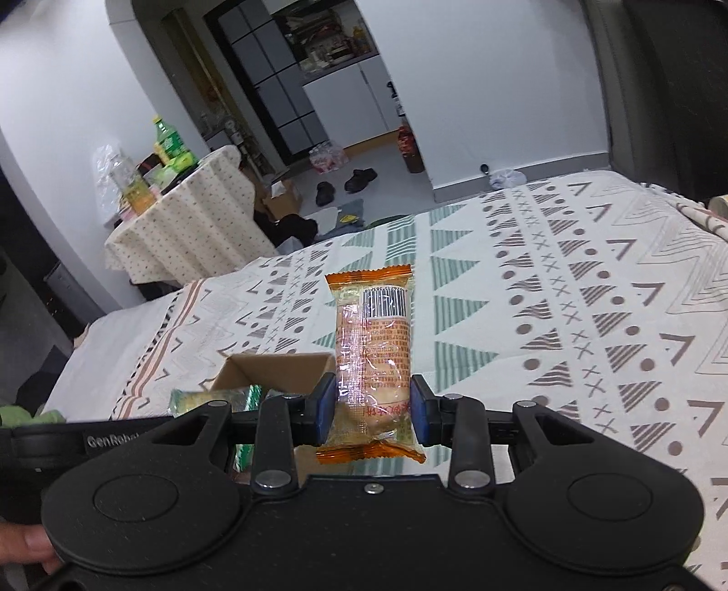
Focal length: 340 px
Between the surface at column 525, row 379 and the orange-ended bread packet seen at column 373, row 346, the more distant from the lens is the surface at column 525, row 379.
From the viewpoint of this photo, the surface at column 383, row 296 is 0.158 metres away.
The distance from the camera to the surface at column 432, row 321 is 0.427 metres.
The surface at column 543, row 403 lies at roughly 0.287 metres from the camera.
